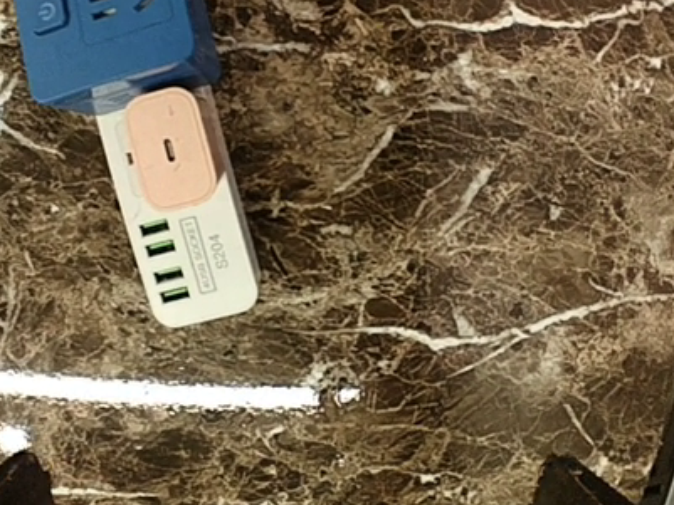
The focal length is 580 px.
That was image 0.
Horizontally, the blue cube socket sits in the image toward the left.
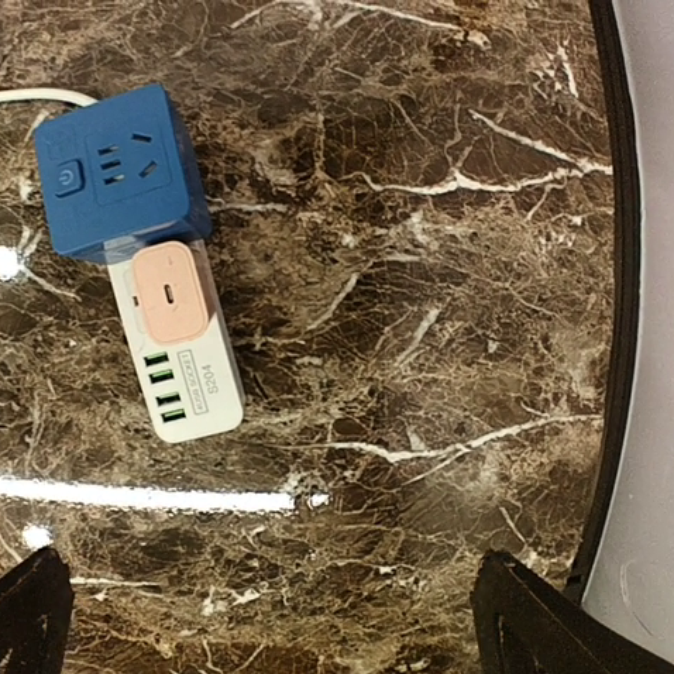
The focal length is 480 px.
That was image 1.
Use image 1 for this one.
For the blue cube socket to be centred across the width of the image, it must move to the right.
